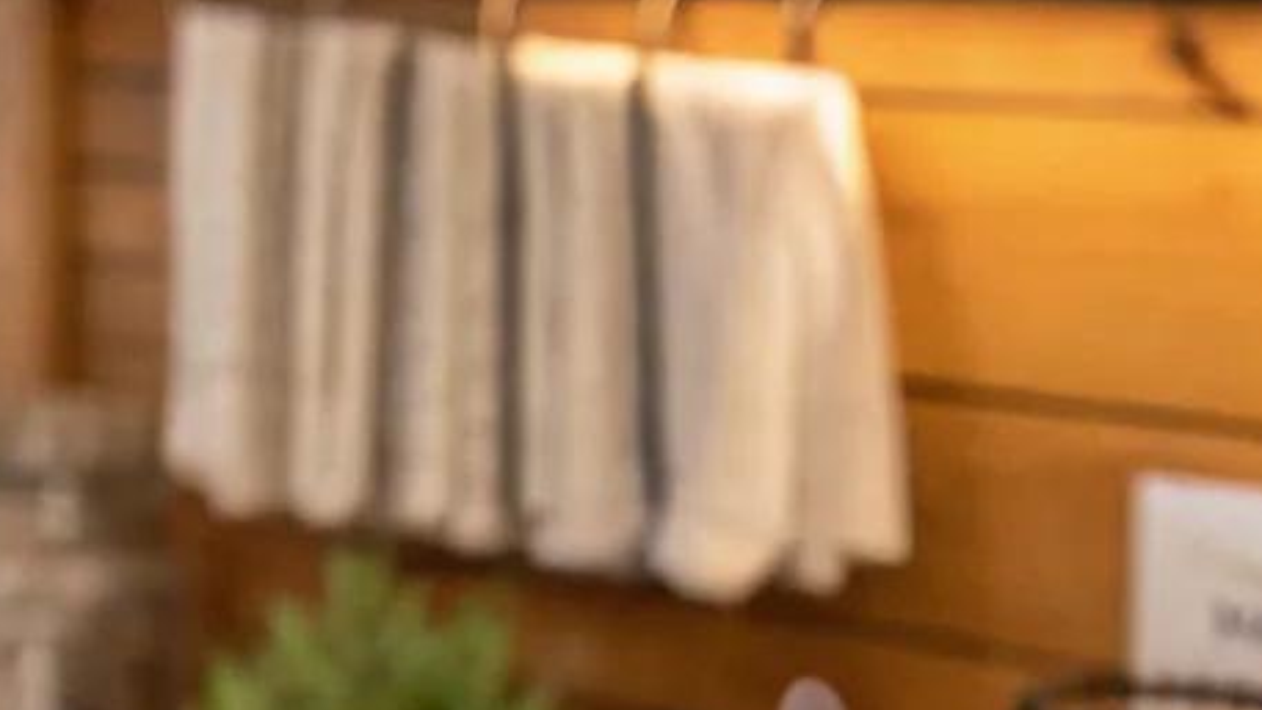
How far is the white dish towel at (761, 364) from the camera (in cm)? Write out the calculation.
Endpoints: (778, 65), (785, 592)
Real size ≈ 21.9 cm
Size in the image = √((785 - 778)² + (592 - 65)²) = 527 px
Focal length ≈ 4190 px
Distance from the camera = focal length · real size / size in the image = 4190 · 21.9 / 527 = 174.1 cm
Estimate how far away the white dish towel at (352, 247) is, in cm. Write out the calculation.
Endpoints: (352, 22), (326, 530)
Real size ≈ 22.9 cm
Size in the image = √((352 - 326)² + (530 - 22)²) = 509 px
Distance from the camera = focal length · real size / size in the image = 4190 · 22.9 / 509 = 188.5 cm
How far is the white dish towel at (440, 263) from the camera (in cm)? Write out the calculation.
Endpoints: (446, 32), (446, 548)
Real size ≈ 22.8 cm
Size in the image = 548 - 32 = 516 px
Distance from the camera = focal length · real size / size in the image = 4190 · 22.8 / 516 = 185.1 cm
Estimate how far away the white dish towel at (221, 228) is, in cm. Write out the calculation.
Endpoints: (234, 8), (221, 515)
Real size ≈ 23.6 cm
Size in the image = √((234 - 221)² + (515 - 8)²) = 507 px
Distance from the camera = focal length · real size / size in the image = 4190 · 23.6 / 507 = 195.0 cm
